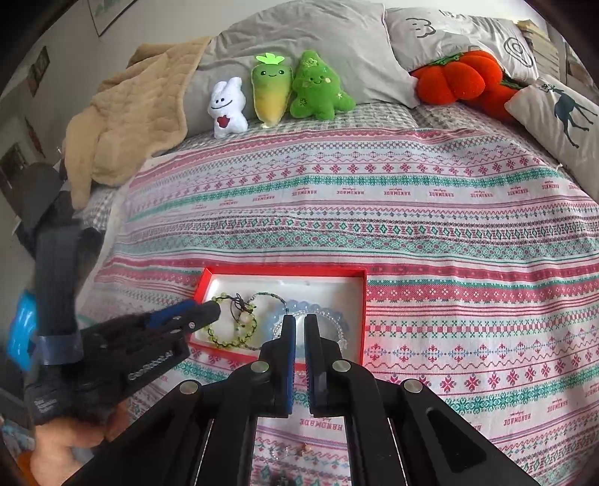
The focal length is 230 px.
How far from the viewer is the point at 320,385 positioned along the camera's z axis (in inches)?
2.88

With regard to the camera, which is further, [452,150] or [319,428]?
[452,150]

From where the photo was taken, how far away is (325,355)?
0.294 feet

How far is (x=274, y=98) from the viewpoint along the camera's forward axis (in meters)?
0.489

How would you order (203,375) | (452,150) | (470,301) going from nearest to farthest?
(470,301) → (203,375) → (452,150)

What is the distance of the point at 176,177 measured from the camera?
472mm

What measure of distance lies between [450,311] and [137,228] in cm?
60.0

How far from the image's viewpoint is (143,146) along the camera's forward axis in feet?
2.087

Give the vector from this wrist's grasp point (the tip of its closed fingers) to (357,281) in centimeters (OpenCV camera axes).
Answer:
(5.4, -1.9, 8.6)

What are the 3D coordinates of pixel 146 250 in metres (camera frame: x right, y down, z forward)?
(-0.304, -0.024, 0.384)

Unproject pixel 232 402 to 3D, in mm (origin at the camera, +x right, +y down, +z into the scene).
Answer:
(-22, 45, 61)

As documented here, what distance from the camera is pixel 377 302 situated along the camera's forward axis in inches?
9.57

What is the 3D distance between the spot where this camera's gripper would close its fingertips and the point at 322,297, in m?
0.093

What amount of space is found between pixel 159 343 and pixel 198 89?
31.00 inches

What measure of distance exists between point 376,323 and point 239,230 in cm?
22.6

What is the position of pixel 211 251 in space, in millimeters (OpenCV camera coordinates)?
(-132, -17, 325)

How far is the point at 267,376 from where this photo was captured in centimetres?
7.7

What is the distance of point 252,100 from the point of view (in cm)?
52.3

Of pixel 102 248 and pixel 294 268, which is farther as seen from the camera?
pixel 102 248

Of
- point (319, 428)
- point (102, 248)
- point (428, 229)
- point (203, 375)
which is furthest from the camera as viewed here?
point (102, 248)

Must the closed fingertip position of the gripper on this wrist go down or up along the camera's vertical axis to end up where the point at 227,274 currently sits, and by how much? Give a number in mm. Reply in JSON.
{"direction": "up", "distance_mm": 23}

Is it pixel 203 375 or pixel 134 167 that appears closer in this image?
pixel 203 375

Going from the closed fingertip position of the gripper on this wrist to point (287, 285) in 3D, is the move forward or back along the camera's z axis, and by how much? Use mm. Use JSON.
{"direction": "forward", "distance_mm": 106}

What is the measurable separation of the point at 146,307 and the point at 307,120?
57.4 cm

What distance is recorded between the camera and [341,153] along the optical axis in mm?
364

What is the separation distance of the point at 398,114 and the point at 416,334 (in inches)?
23.04

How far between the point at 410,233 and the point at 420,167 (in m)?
0.127
